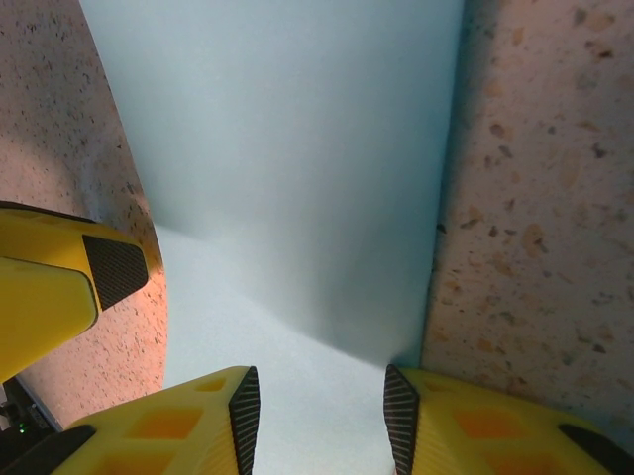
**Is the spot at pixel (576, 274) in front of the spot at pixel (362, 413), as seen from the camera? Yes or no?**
yes

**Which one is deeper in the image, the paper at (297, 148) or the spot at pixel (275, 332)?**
spot at pixel (275, 332)

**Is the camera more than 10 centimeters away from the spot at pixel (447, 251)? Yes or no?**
no

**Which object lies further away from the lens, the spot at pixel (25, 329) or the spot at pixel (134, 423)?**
spot at pixel (25, 329)

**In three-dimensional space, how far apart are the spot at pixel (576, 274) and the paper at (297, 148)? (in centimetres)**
6

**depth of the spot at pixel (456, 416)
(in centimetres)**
7

